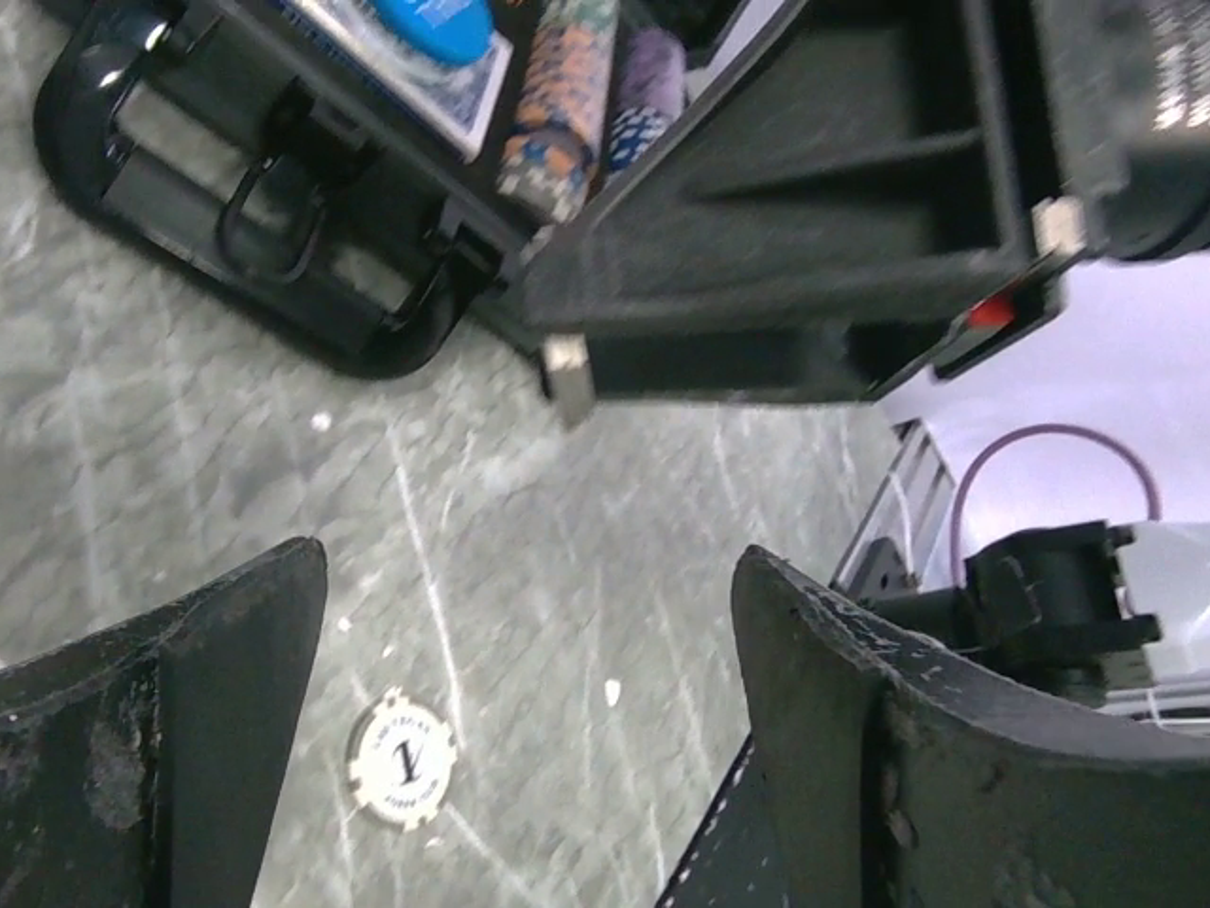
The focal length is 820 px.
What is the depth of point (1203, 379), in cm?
58.6
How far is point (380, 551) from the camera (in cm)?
27.8
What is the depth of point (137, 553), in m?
0.221
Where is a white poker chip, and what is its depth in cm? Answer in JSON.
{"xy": [401, 748], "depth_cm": 25.9}
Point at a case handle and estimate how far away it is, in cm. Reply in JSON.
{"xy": [116, 184], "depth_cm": 23.1}
